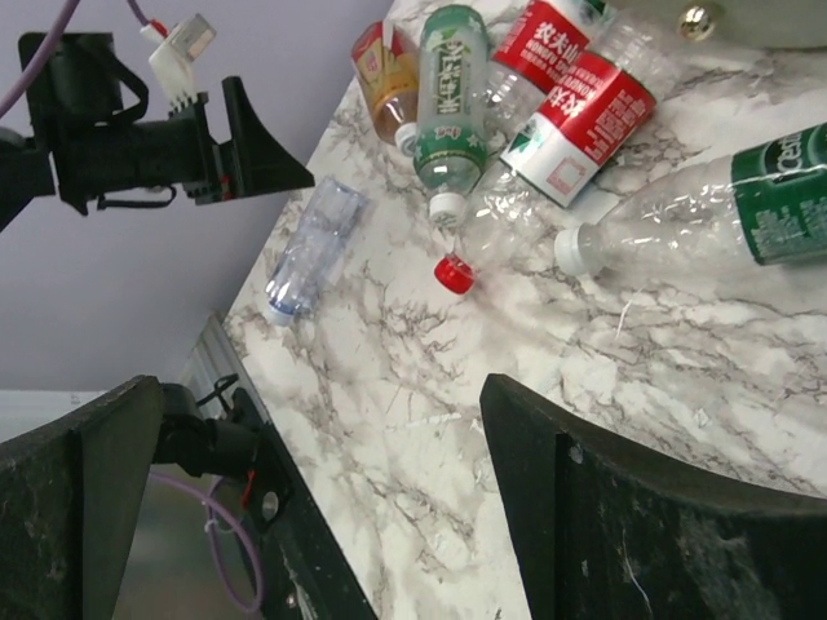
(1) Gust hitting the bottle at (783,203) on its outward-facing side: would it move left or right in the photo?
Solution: left
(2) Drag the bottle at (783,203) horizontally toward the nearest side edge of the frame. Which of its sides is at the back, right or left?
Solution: left
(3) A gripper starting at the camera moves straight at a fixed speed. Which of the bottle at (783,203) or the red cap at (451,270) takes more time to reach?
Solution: the red cap
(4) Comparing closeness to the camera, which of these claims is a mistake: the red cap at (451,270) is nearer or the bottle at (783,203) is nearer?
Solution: the red cap is nearer
